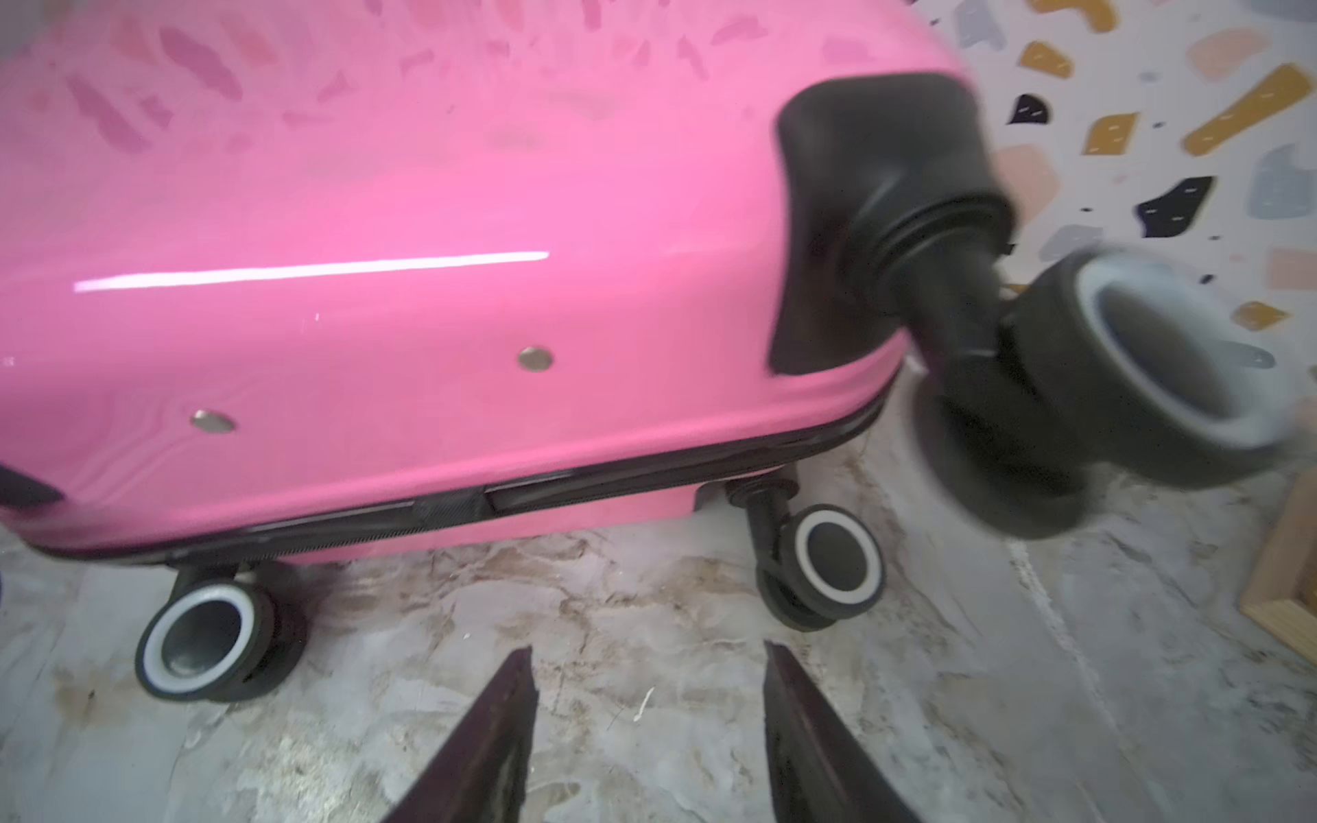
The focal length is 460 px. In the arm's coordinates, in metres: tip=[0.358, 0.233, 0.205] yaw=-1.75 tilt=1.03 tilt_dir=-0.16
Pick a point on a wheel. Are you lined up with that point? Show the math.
Wheel: pixel (1118, 335)
Spot straight below the gripper: (661, 705)
Error right in the picture ≈ 0.096 m
Error up in the picture ≈ 0.055 m
Picture right, in the arm's axes = (cos(yaw), sin(yaw)) = (cos(-1.75), sin(-1.75)) = (-0.178, -0.984)
Picture up, in the arm's axes = (-sin(yaw), cos(yaw)) = (0.984, -0.178)
Move = error right * picture right + error up * picture up = 0.096 * (-0.178, -0.984) + 0.055 * (0.984, -0.178) = (0.037, -0.104) m
Target = tip + move = (0.358, 0.233) + (0.037, -0.104) = (0.395, 0.129) m
Length of the move = sqrt(0.037^2 + (-0.104)^2) = 0.110 m
Lined up (within 0.02 m)? 0.110 >= 0.02, so no
